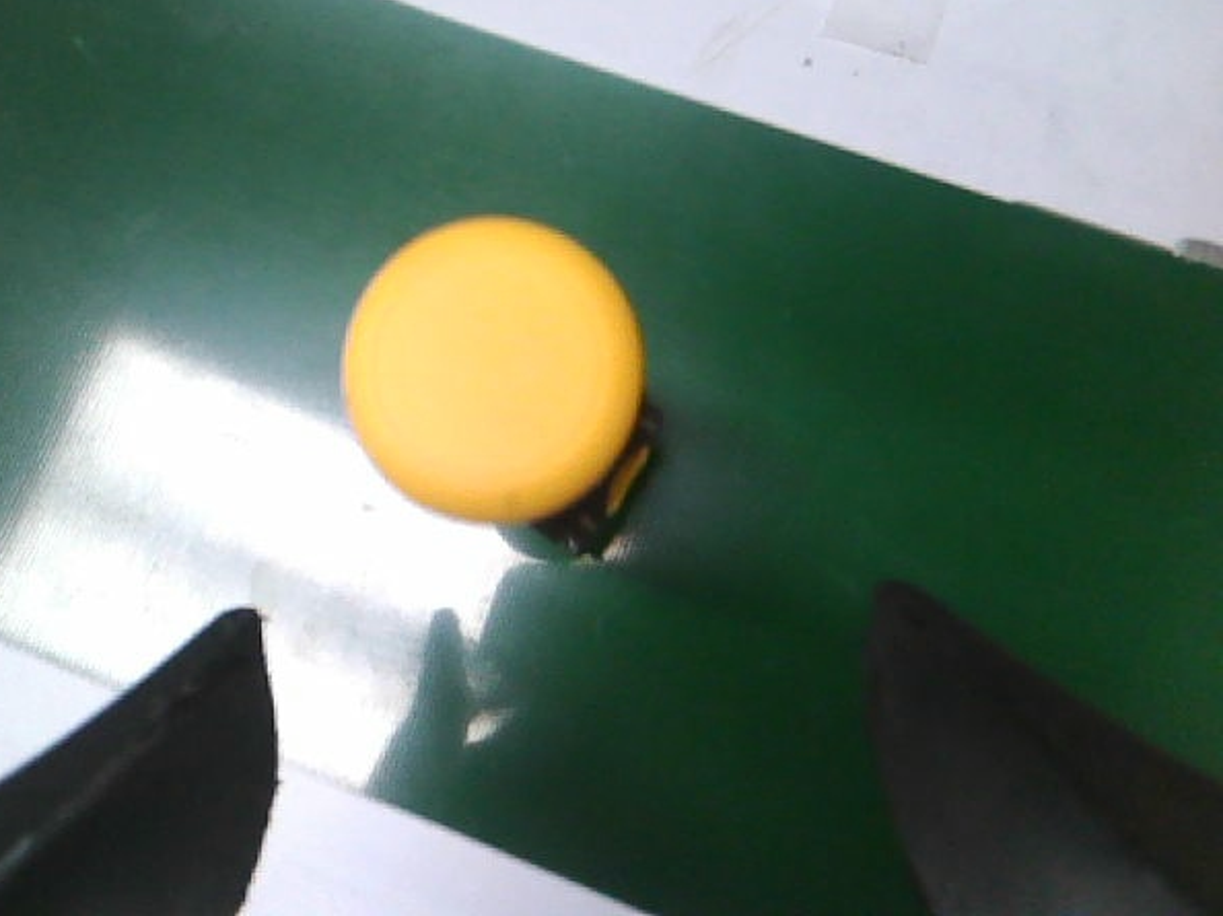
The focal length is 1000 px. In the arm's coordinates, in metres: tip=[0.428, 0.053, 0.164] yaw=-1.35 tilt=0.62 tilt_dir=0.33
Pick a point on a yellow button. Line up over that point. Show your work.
Yellow button: at (495, 369)
Going straight down, the gripper lands at: (606, 670)
Offset right in the image ≈ -0.006 m
Offset up in the image ≈ 0.032 m
Image right, in the arm's axes = (cos(yaw), sin(yaw)) = (cos(-1.35), sin(-1.35)) = (0.219, -0.976)
Image up, in the arm's axes = (-sin(yaw), cos(yaw)) = (0.976, 0.219)
Move = offset right × image right + offset up × image up = -0.006 × (0.219, -0.976) + 0.032 × (0.976, 0.219) = (0.030, 0.013) m
New position = tip + move = (0.428, 0.053) + (0.030, 0.013) = (0.458, 0.066) m
Length of the move = √(0.030² + 0.013²) = 0.033 m
Lined up to begin with (within 0.02 m)? 0.033 ≥ 0.02, so no
